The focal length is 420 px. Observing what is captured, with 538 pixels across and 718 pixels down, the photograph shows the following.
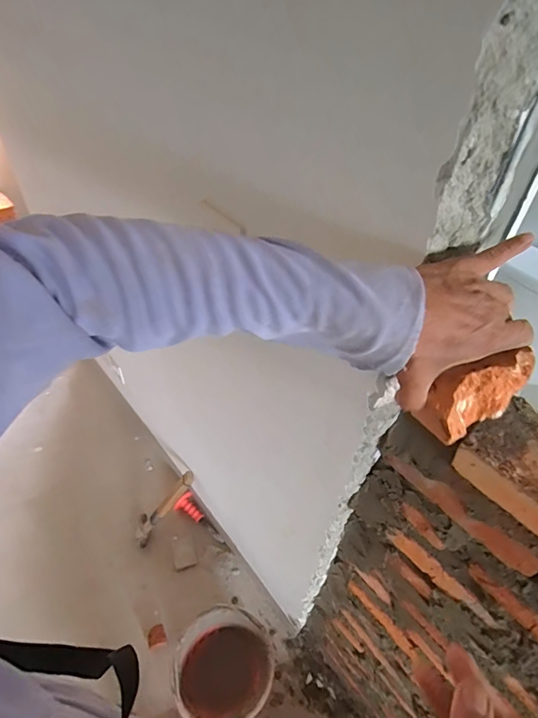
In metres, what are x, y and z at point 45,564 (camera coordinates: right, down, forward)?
(-0.707, 0.651, 1.323)

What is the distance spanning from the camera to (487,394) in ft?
1.176

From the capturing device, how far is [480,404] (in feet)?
1.191

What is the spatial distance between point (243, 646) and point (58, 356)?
1.085 meters

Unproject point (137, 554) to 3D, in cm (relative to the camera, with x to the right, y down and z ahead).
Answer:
(-41.6, 61.8, 132.5)

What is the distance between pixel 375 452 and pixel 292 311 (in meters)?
0.323

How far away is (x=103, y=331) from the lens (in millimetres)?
270

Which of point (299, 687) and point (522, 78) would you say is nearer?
point (522, 78)

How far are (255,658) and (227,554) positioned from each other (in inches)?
12.72

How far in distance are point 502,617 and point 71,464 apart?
140.5 centimetres

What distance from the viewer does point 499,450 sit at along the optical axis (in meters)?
0.403

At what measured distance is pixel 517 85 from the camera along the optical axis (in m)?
0.250

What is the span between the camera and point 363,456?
1.728 ft

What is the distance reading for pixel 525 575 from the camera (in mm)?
426

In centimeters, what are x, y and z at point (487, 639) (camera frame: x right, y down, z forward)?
(27.0, 34.7, 51.7)

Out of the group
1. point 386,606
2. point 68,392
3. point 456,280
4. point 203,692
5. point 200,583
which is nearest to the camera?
point 456,280

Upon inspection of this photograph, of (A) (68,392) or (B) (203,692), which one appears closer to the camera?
(B) (203,692)

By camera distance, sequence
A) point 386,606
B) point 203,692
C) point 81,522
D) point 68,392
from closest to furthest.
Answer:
1. point 386,606
2. point 203,692
3. point 81,522
4. point 68,392

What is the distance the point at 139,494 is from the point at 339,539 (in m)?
0.983

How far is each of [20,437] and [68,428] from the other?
0.151 metres

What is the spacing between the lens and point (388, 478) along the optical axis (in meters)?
0.537

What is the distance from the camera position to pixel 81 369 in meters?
1.531

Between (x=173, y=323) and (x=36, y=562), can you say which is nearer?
(x=173, y=323)
